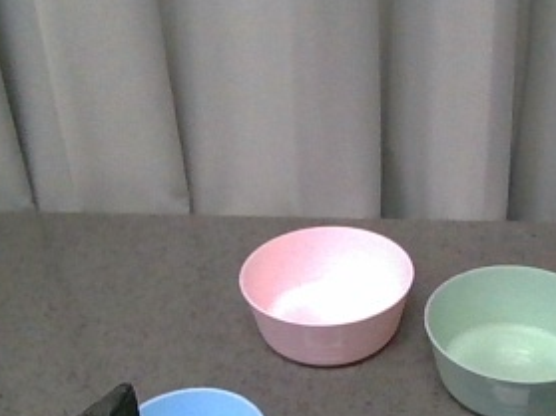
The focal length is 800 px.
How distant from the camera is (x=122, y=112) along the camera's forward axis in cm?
69.0

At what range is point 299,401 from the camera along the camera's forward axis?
50.8 centimetres

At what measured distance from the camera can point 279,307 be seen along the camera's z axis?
589mm

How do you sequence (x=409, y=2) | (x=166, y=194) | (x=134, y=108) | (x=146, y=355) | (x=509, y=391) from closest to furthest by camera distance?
1. (x=509, y=391)
2. (x=146, y=355)
3. (x=409, y=2)
4. (x=134, y=108)
5. (x=166, y=194)

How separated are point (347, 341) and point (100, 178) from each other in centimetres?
31.5

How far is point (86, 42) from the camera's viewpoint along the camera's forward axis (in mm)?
653

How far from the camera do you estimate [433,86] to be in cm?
65.4

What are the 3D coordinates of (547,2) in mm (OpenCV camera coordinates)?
(219, -168, 627)

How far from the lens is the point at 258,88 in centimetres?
66.5

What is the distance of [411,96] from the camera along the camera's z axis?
26.50 inches

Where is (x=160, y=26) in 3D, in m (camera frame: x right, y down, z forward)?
(-0.093, -0.146, 0.660)

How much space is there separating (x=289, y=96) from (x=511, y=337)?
0.27 m

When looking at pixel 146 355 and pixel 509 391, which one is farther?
pixel 146 355

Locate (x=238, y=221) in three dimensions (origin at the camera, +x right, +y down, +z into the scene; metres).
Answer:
(-0.034, 0.013, 0.717)

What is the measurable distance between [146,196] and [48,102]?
0.373ft

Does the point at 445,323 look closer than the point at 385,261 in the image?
Yes

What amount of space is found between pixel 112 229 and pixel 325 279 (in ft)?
0.71

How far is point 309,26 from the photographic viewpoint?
2.035 ft

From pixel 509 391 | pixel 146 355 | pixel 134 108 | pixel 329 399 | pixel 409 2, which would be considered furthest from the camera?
pixel 134 108

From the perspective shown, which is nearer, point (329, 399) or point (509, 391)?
point (509, 391)

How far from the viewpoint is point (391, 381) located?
1.694 feet

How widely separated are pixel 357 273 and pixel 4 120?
342 mm

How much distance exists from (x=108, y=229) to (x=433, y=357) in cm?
32.6
